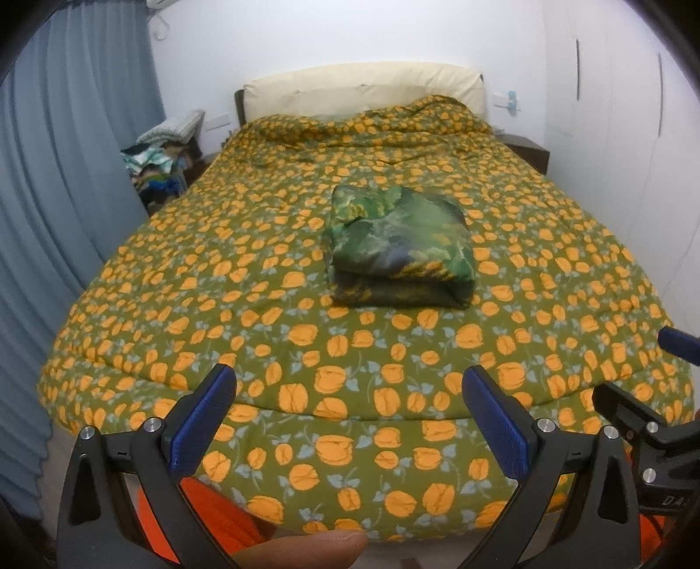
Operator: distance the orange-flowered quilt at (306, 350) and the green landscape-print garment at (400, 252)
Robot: about 222 mm
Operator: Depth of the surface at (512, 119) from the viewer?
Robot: about 1492 mm
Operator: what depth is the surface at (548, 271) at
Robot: about 504 mm
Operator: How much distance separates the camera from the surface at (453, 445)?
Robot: about 292 mm
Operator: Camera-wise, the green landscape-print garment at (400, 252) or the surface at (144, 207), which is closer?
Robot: the green landscape-print garment at (400, 252)
